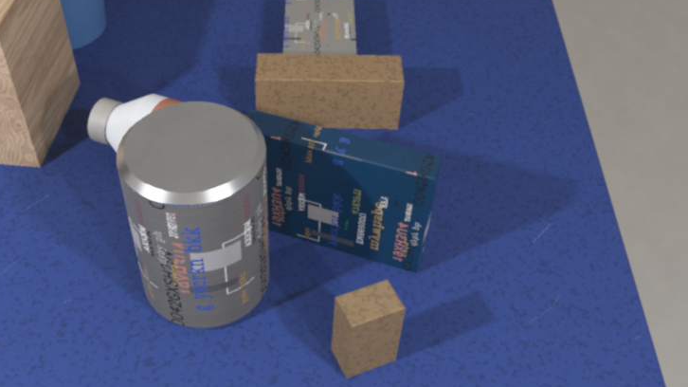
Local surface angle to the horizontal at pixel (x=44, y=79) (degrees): 90
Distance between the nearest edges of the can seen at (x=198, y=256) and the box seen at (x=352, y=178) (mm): 12
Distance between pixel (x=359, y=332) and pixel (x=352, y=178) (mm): 88
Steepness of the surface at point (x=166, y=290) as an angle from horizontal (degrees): 90
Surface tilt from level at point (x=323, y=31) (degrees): 0
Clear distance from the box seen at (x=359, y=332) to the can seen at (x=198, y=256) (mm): 50
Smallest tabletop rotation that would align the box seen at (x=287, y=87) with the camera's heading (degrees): 85
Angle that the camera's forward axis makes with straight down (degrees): 44
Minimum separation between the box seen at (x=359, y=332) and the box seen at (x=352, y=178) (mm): 48
